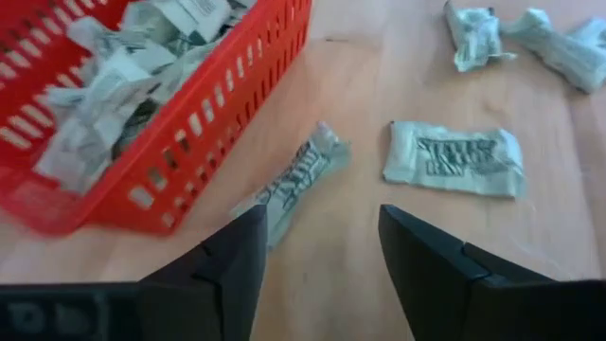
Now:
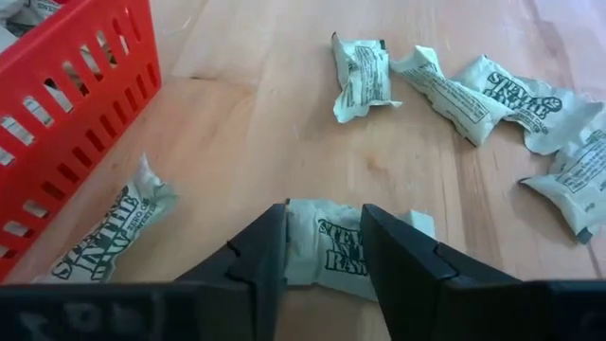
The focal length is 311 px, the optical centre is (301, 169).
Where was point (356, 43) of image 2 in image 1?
[467, 10]
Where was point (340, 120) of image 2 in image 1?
[460, 69]
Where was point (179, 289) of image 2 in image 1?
on the gripper
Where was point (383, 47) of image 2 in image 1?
[491, 14]
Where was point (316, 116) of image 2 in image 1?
[434, 69]
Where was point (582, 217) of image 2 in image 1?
out of view
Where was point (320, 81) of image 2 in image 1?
[436, 42]
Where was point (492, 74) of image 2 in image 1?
[604, 32]
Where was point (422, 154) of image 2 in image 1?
[534, 101]
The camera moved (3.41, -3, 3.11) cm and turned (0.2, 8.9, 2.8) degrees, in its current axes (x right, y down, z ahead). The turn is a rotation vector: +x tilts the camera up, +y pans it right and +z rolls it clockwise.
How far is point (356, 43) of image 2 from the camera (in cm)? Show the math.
Match in image 1: (467, 10)
Lens distortion: small
Without the rotation = (467, 10) rotated by (-0.2, -8.9, -2.8) degrees = (402, 15)
Parallax in x = 402 - 356 = 46 px
Pixels from centre = 402 - 301 = 101 px
Depth = (focal length * move right - pixels from centre * move ahead) / parallax = (311 * 3.41 - 101 * 3.11) / 46 = (1060.51 - 314.11) / 46 = 746.4 / 46 = 16.2 cm
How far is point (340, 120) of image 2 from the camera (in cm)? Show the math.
Match in image 1: (460, 69)
Lens distortion: small
Without the rotation = (460, 69) rotated by (-0.2, -8.9, -2.8) degrees = (398, 70)
Parallax in x = 398 - 340 = 58 px
Pixels from centre = 398 - 301 = 97 px
Depth = (focal length * move right - pixels from centre * move ahead) / parallax = (311 * 3.41 - 97 * 3.11) / 58 = (1060.51 - 301.67) / 58 = 758.84 / 58 = 13.1 cm
